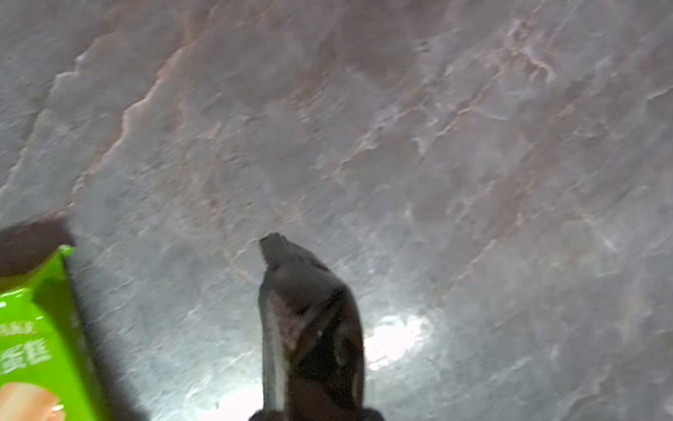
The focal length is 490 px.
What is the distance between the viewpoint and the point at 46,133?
0.146 m

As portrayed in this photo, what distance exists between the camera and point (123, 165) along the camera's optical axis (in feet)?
0.501

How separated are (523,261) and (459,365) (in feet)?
0.144

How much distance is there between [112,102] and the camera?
0.482 feet

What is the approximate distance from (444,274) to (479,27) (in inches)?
3.17

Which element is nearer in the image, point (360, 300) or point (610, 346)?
point (360, 300)

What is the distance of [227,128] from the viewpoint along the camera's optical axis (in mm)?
155

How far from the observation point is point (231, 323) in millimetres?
173

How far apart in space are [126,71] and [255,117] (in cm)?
4.2

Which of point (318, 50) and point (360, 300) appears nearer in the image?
point (318, 50)

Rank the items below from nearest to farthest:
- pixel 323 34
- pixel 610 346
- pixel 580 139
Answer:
pixel 323 34
pixel 580 139
pixel 610 346

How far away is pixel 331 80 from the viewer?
15.6 centimetres

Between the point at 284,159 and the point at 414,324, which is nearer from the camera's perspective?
the point at 284,159

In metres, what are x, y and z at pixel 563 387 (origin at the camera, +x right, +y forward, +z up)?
(0.088, 0.202, -0.063)

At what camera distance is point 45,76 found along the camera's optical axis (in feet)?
0.465

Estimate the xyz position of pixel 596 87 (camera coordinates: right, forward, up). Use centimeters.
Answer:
(8.9, 17.0, 4.0)

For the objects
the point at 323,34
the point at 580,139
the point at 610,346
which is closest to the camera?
the point at 323,34

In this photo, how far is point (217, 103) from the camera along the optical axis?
0.499ft

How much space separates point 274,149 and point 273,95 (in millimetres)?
17

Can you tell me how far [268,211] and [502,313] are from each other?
94 millimetres

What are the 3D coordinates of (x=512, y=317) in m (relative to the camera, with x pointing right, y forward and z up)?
(0.065, 0.190, -0.036)

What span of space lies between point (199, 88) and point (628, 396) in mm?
199

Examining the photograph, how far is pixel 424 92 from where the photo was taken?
0.161 meters
